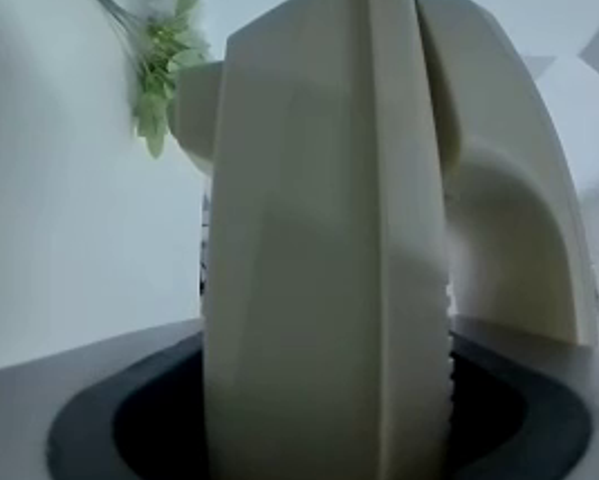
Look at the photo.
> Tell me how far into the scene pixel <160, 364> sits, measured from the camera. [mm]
approx. 79 mm
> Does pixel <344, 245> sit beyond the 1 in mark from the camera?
yep
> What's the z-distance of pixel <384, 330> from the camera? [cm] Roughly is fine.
approx. 7 cm
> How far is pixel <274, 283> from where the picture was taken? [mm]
approx. 76 mm
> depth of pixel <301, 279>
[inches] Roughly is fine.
approx. 3 in
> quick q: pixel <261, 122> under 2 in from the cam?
nope
